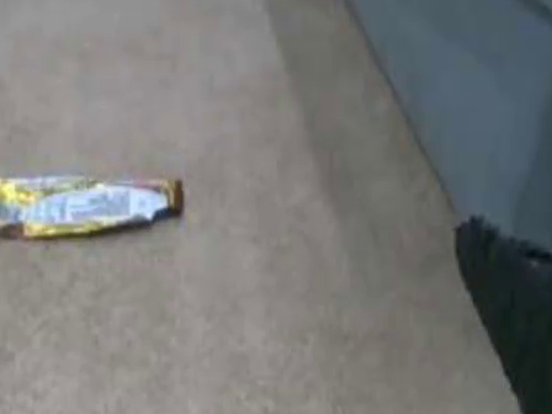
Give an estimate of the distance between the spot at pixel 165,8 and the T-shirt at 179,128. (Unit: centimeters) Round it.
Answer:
not found
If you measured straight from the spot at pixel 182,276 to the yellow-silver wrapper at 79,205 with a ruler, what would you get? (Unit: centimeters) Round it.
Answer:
12 centimeters
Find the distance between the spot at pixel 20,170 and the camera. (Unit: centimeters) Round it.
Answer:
60 centimeters
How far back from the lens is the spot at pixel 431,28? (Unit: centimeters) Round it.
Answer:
65 centimeters
